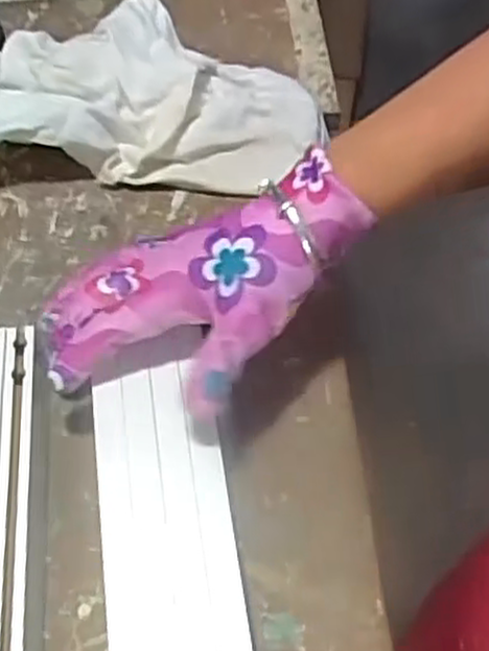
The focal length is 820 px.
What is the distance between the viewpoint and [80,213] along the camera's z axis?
56.7 centimetres

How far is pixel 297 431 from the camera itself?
459 millimetres

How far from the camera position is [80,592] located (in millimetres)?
405

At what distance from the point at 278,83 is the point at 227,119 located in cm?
5.5

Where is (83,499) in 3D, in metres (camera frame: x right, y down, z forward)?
(-0.087, 0.093, 0.433)

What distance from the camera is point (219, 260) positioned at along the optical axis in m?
0.413

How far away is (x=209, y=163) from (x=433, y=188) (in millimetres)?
191

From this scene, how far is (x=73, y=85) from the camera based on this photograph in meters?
0.566

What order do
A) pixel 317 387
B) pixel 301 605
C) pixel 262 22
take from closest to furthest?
pixel 301 605 < pixel 317 387 < pixel 262 22

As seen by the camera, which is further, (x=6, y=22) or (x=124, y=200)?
(x=6, y=22)

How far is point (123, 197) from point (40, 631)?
0.988ft

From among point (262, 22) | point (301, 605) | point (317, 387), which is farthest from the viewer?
point (262, 22)

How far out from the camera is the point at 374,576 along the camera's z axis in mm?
408

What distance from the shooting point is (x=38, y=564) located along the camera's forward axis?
16.18 inches

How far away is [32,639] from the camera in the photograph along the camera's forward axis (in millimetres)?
390

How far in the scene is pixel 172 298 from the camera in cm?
40.7

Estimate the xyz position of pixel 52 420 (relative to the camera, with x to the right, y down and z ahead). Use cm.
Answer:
(-10.8, 5.4, 45.5)

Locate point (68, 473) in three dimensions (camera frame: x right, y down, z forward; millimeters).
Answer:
(-96, 81, 442)

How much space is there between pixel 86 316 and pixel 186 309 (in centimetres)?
6.1

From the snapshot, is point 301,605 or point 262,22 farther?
point 262,22

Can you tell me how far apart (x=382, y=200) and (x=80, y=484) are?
221 mm

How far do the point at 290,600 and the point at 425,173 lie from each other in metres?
0.223

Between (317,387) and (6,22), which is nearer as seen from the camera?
(317,387)
